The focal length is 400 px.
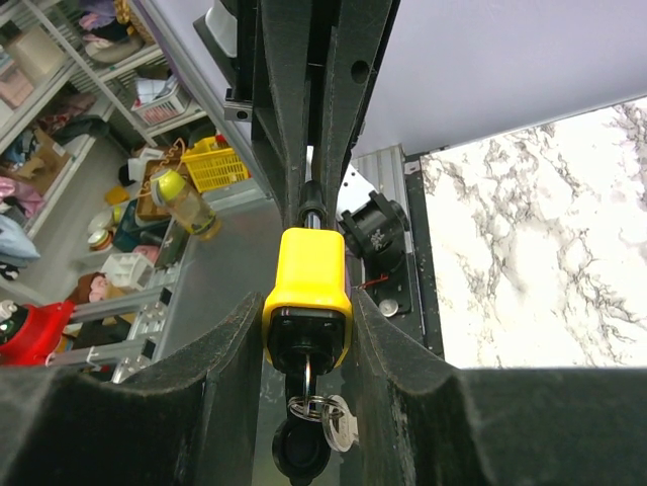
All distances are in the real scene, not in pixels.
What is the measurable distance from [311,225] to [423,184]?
2.031 ft

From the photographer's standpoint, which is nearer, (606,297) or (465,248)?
(606,297)

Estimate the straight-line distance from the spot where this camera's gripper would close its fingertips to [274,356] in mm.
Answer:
30

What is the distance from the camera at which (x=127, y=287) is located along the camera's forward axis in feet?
6.005

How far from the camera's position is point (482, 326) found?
538 mm

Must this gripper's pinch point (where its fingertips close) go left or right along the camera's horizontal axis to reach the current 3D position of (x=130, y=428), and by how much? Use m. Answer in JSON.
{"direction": "left", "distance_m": 0.018}

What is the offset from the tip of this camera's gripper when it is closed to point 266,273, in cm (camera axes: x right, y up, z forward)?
(-10.8, -3.5, 60.7)

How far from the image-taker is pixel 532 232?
0.593 m

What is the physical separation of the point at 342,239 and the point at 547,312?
0.478m

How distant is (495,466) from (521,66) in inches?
31.40

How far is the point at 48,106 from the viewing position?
226.7 centimetres

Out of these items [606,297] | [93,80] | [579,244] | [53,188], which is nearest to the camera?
[606,297]

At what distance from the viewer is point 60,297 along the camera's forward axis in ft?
7.128

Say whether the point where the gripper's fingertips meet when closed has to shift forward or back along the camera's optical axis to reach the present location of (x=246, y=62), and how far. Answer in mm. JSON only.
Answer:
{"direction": "forward", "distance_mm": 49}

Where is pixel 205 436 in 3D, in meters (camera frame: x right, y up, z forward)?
(-0.021, -0.033, 0.068)

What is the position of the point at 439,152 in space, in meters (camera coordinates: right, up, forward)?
(0.221, 0.181, 0.773)

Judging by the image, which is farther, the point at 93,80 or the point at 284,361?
the point at 93,80

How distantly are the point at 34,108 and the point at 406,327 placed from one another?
2.207 m

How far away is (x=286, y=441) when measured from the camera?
0.120 metres

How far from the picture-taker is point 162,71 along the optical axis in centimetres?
219.5

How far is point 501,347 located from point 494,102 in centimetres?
47.0

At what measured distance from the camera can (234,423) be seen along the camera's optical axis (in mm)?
90

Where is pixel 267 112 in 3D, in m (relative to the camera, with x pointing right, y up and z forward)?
(-0.029, 0.065, 0.195)

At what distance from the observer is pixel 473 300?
22.29 inches

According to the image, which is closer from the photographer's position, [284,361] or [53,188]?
[284,361]

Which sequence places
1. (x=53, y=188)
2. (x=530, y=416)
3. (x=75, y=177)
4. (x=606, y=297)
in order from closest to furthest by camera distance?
(x=530, y=416) → (x=606, y=297) → (x=53, y=188) → (x=75, y=177)

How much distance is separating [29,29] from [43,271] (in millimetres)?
1267
